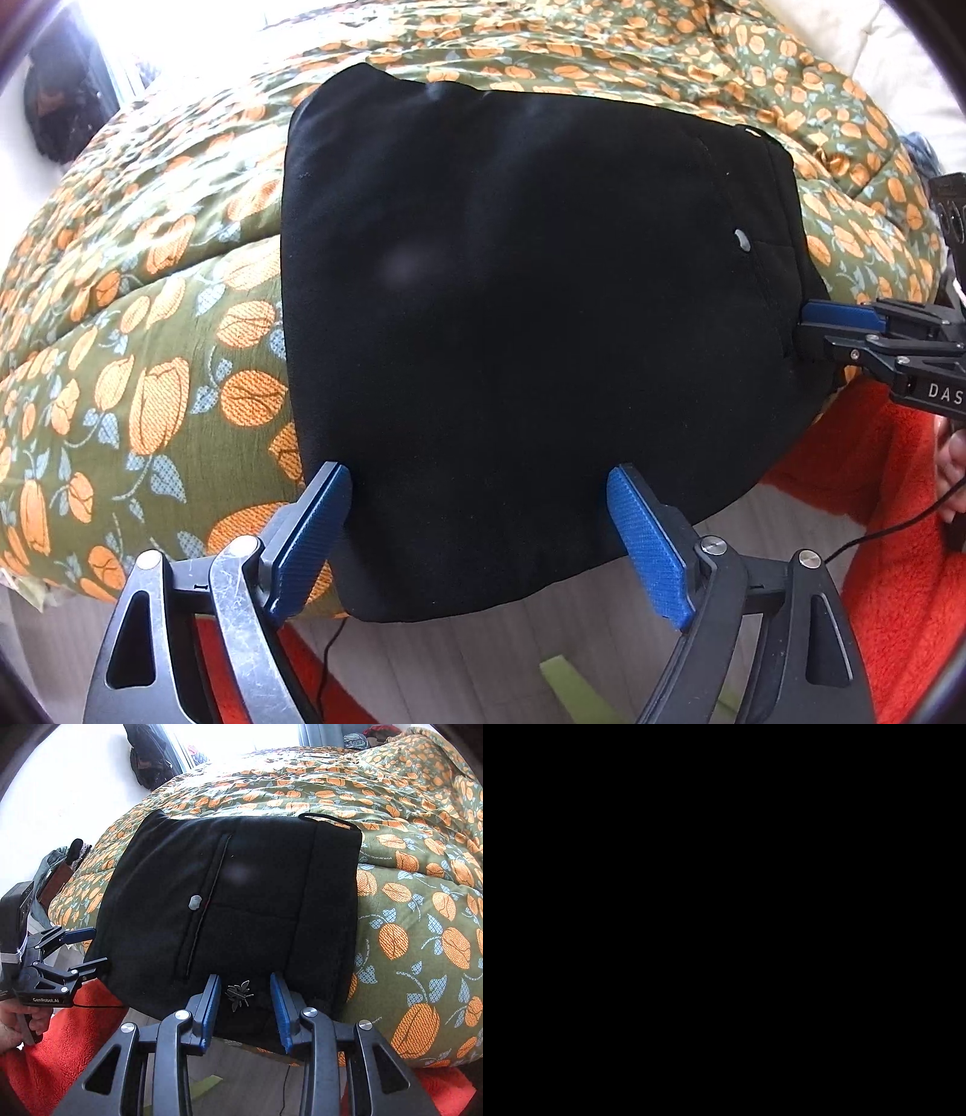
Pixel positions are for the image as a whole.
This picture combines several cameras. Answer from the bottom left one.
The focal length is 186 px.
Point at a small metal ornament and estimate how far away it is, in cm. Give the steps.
Location: (239, 994)
Edge pixels: (228, 999), (250, 992)
Apparent span = √((250 − 228)² + (999 − 992)²) = 23 px
Real span ≈ 1.5 cm
Depth = focal length × real span ÷ apparent span = 186 × 1.5 ÷ 23 = 12.1 cm
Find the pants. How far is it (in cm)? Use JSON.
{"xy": [241, 893], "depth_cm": 12.4}
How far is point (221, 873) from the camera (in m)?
0.129
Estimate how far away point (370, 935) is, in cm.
11.9
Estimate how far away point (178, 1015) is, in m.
0.075
